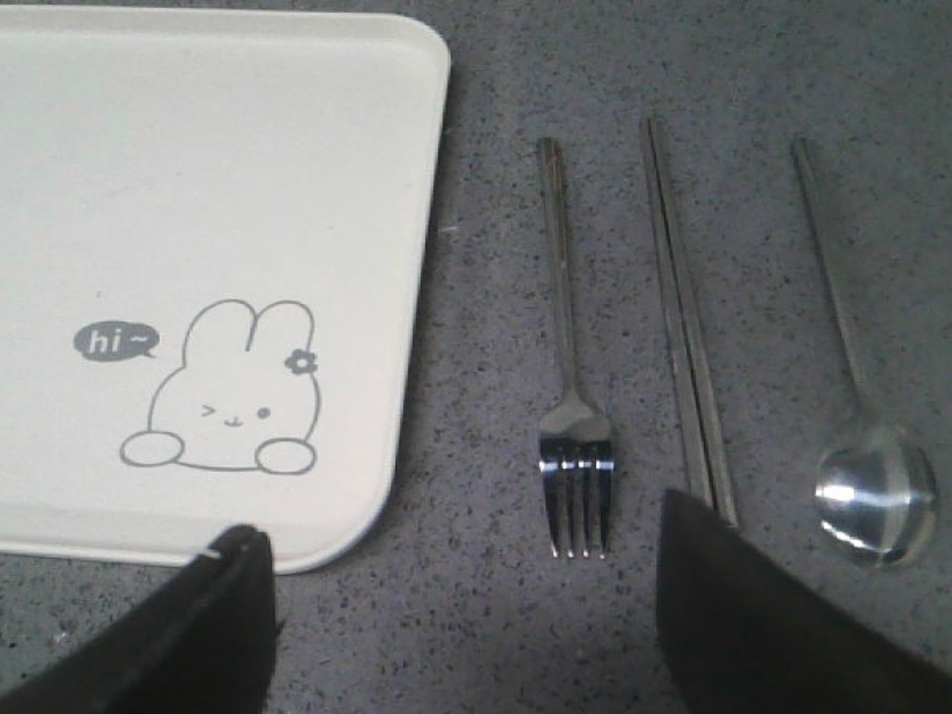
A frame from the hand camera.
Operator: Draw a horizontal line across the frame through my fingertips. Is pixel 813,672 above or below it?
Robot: below
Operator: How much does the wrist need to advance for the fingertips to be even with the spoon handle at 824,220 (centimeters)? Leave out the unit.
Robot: 21.3
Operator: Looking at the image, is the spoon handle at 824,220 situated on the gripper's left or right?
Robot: right
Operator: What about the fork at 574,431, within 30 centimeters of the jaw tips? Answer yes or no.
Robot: yes
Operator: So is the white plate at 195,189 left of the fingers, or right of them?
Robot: left
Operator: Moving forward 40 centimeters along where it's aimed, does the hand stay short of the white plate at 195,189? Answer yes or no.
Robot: no
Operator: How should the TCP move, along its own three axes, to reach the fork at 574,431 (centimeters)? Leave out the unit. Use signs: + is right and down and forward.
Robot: (3.6, 4.4, 14.1)
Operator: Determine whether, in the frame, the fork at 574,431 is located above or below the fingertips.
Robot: above
